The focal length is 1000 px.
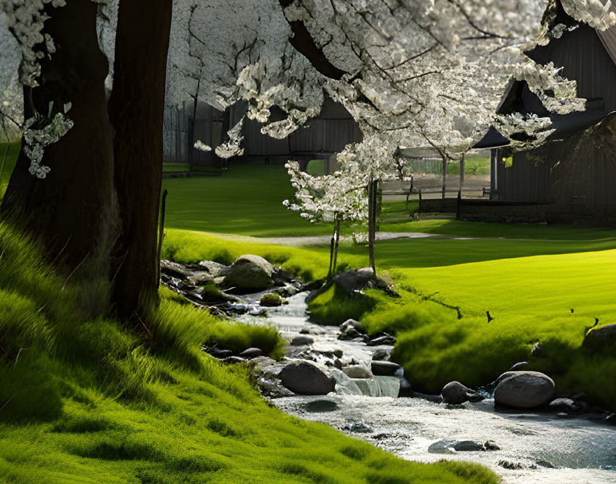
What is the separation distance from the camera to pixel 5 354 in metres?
7.80

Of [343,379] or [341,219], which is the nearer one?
[343,379]

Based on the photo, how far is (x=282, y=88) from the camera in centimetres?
1223

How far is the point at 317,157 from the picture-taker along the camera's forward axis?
5170 centimetres

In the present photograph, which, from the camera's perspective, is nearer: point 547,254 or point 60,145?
point 60,145

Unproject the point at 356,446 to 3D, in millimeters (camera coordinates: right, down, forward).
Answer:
(451, 1892, 9183)

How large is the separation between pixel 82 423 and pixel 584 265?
15.3 m

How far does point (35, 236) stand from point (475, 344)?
25.2ft

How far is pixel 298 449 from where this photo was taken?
339 inches

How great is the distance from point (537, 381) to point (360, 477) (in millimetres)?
5506

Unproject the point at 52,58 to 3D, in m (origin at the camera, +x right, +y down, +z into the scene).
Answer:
(-2.31, -1.66, 9.25)

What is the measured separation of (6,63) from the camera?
37.6 feet

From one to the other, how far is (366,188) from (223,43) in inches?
1123

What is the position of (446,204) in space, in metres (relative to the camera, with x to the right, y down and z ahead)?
(5.83, -1.60, 41.68)

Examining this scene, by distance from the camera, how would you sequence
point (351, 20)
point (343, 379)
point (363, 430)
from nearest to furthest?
1. point (351, 20)
2. point (363, 430)
3. point (343, 379)

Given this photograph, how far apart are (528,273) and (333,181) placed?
449cm

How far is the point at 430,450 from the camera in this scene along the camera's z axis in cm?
1070

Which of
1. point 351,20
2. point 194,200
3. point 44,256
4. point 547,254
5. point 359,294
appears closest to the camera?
point 351,20

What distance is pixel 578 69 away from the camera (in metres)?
36.7

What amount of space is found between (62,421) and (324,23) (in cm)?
357

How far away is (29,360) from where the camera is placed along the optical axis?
7994mm

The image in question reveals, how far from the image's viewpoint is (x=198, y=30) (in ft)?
162

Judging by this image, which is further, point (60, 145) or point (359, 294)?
point (359, 294)
